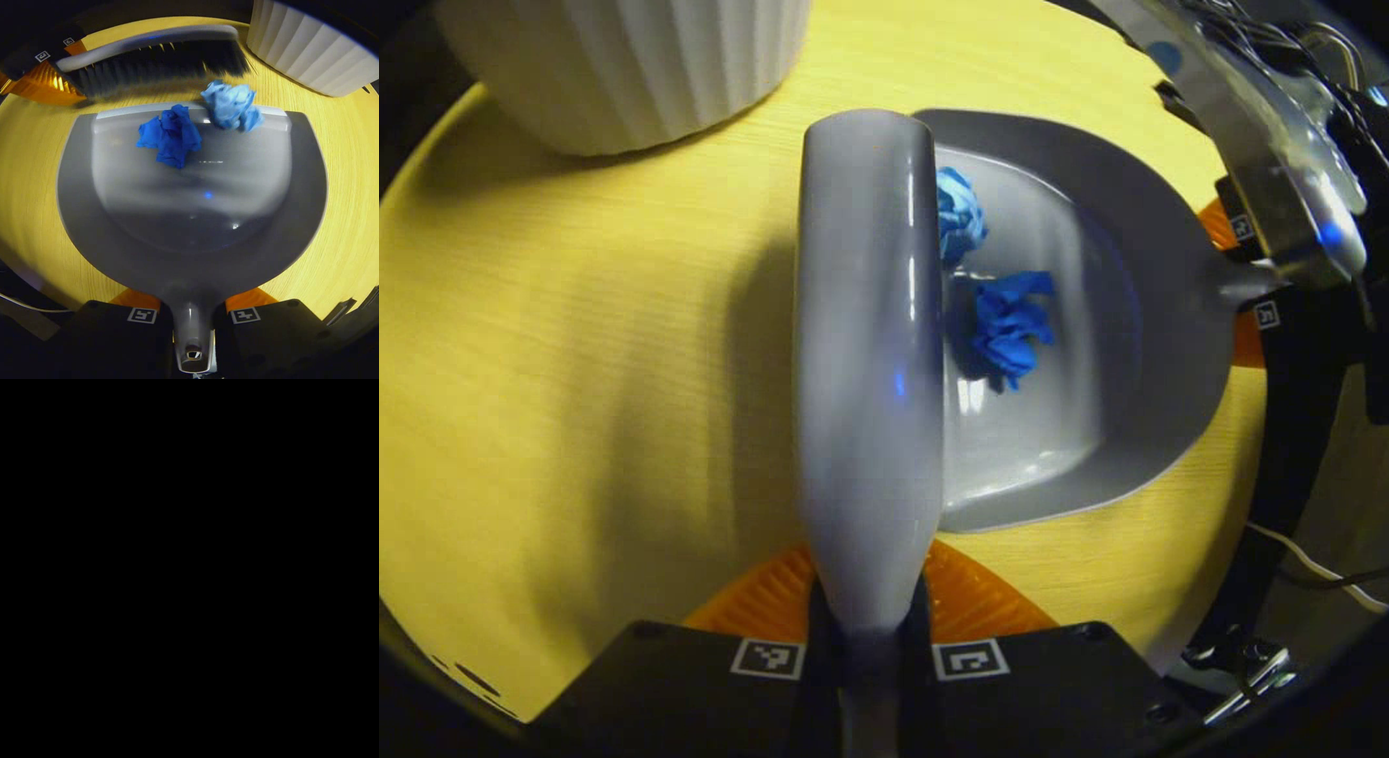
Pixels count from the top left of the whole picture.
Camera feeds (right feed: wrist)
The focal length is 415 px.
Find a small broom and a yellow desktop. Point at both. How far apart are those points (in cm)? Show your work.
Small broom: at (870, 343), depth: about 8.8 cm
Yellow desktop: at (560, 397), depth: about 15.7 cm
Gap in the image plane: about 15.0 cm
Depth gap = 15.7 - 8.8 = 6.9 cm
Total distance = sqrt(gap in the image plane^2 + depth gap^2) = sqrt(15.0^2 + 6.9^2) = 16.5 cm
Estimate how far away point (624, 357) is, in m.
0.168
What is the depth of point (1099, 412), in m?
0.185
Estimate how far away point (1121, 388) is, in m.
0.189
